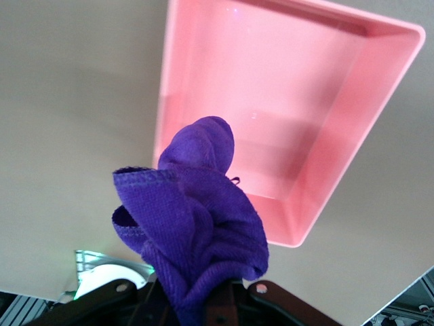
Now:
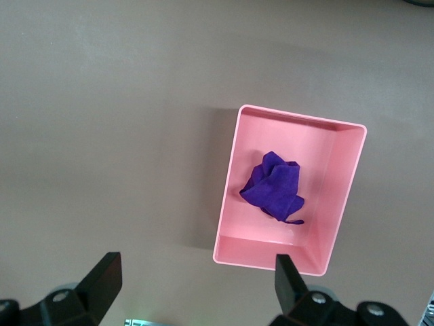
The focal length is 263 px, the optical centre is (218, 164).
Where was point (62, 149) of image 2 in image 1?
out of view
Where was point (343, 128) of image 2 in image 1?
[381, 31]
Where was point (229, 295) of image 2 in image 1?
hidden
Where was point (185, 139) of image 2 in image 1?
[114, 34]
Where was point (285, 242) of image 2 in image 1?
[260, 193]
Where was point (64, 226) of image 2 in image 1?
out of view
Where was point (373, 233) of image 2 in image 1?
[384, 195]
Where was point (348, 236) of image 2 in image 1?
[347, 195]
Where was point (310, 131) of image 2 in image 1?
[321, 33]
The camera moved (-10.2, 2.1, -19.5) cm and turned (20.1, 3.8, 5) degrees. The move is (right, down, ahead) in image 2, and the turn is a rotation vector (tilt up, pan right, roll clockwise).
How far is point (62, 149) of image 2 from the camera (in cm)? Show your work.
Match in image 1: out of view, so can't triangulate
Depth by eye ≈ 57.2 cm
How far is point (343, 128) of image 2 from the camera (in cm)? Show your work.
Match in image 1: (381, 31)
Lens distortion: small
With the camera's turn undone = (381, 31) rotated by (-20.1, -3.8, -5) degrees = (335, 125)
Parallax in x = 335 - 343 = -8 px, too small to triangulate
Depth by eye ≈ 53.9 cm
